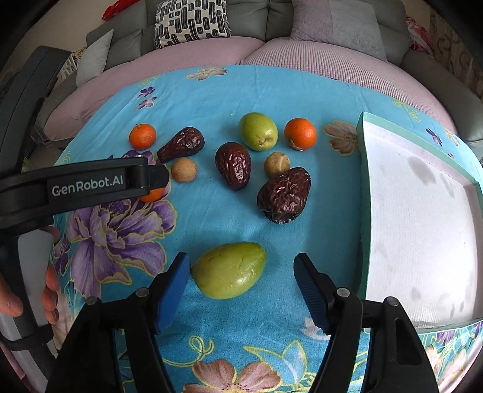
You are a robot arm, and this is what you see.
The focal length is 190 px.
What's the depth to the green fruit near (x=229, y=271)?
Approximately 11.4 centimeters.
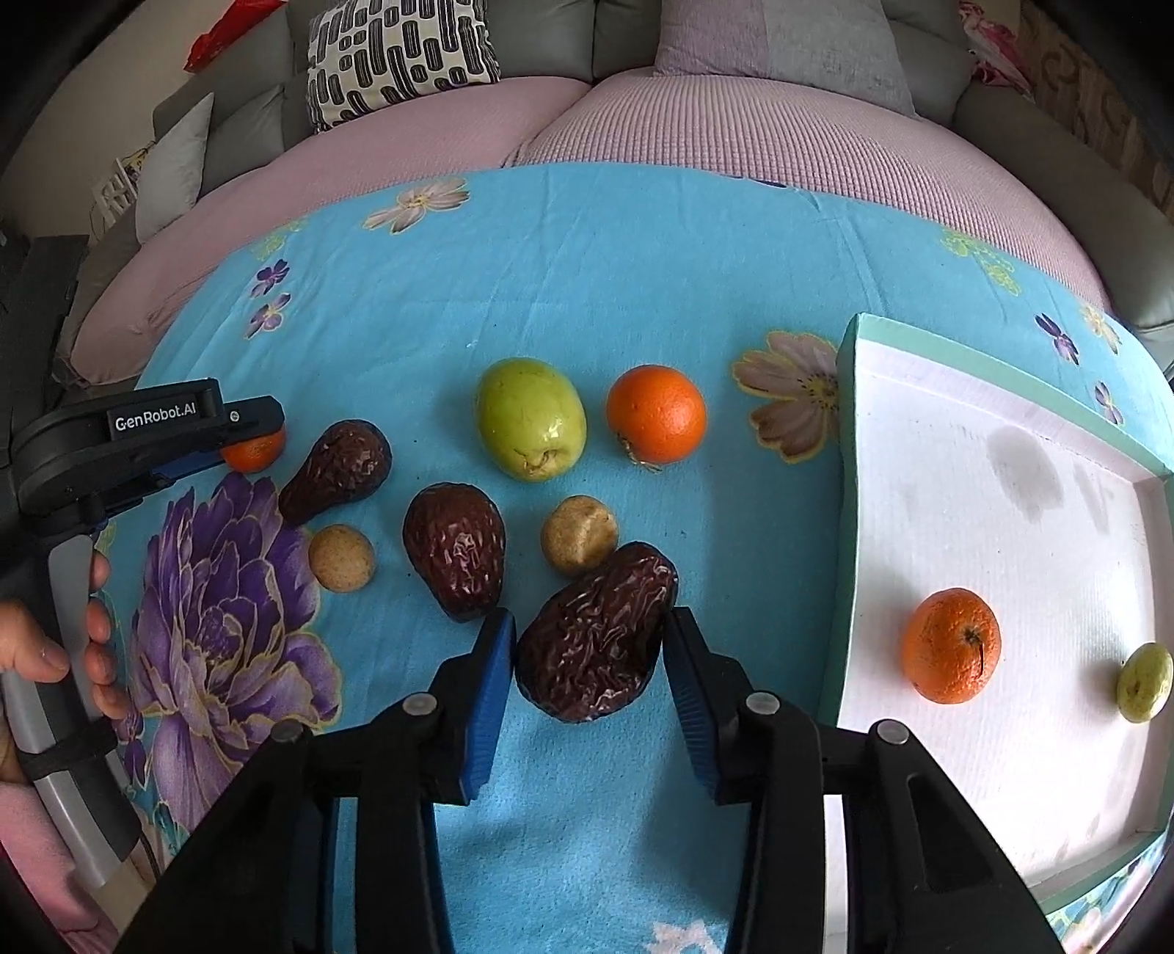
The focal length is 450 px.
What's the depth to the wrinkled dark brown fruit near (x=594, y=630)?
Approximately 11.5 centimeters.
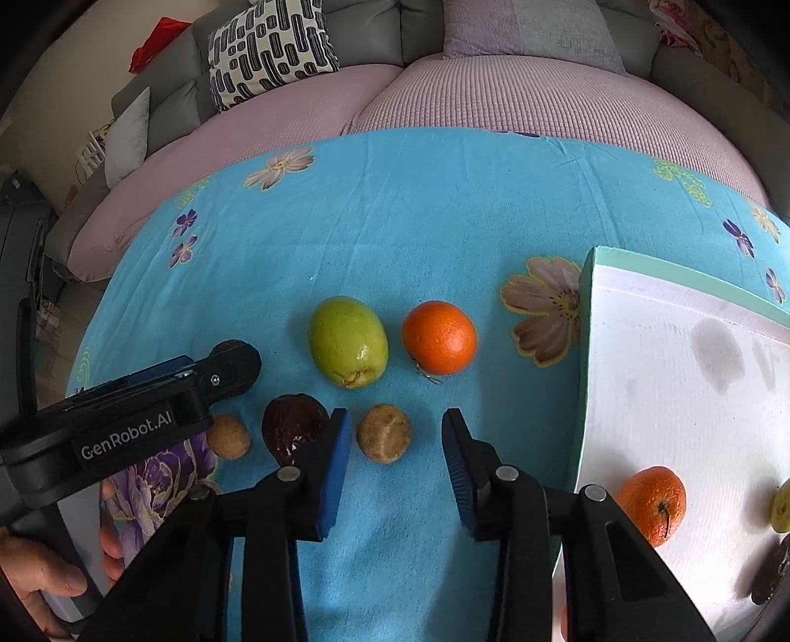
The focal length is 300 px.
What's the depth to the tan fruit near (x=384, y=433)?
Approximately 12.5 centimeters.
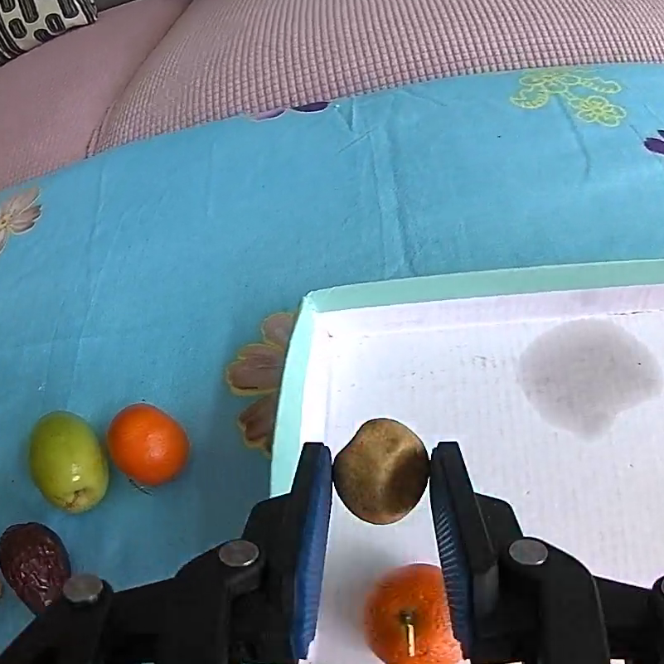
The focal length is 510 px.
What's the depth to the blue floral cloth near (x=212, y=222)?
Approximately 28.5 centimeters.
